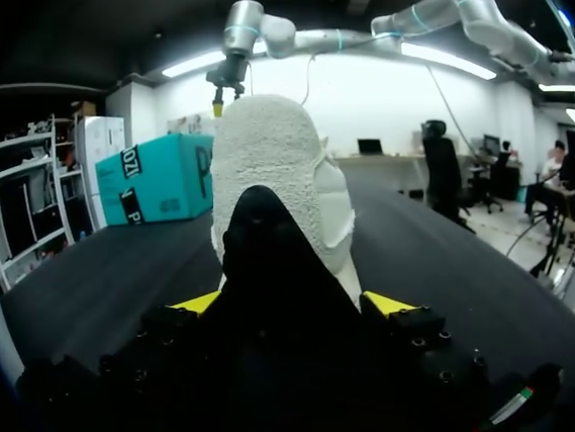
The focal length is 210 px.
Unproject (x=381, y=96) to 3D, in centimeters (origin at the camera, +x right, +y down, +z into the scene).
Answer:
(142.1, -182.6, 266.6)

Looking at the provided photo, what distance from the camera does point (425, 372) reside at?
3.7 centimetres

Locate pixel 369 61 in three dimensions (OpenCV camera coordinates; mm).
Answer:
(1258, -2428, 2518)

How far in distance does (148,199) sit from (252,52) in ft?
1.56

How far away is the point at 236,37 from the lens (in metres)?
0.41

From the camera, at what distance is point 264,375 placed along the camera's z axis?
0.07 metres

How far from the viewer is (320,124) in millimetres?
2876

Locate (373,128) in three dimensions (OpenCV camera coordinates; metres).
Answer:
(1.277, -1.303, 2.826)

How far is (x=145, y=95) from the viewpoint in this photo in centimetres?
265.5

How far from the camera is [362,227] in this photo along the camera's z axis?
247 millimetres

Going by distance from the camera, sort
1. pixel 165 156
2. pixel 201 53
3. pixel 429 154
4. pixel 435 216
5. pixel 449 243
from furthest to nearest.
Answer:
pixel 201 53, pixel 429 154, pixel 165 156, pixel 435 216, pixel 449 243

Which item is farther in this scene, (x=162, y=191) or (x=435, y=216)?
(x=162, y=191)

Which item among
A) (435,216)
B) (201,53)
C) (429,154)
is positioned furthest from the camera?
(201,53)

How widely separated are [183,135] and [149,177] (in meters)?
0.10

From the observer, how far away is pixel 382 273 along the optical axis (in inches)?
5.90

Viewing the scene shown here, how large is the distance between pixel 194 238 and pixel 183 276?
102mm

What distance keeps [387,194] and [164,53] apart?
3882 millimetres

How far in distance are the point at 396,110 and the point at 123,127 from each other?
4.27 meters

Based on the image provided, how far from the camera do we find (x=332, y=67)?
2.61 meters

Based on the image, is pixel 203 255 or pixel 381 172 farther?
pixel 381 172

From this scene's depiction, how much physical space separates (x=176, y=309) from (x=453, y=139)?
13.610 ft

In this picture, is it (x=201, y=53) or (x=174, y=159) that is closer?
(x=174, y=159)

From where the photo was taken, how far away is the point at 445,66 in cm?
232.3
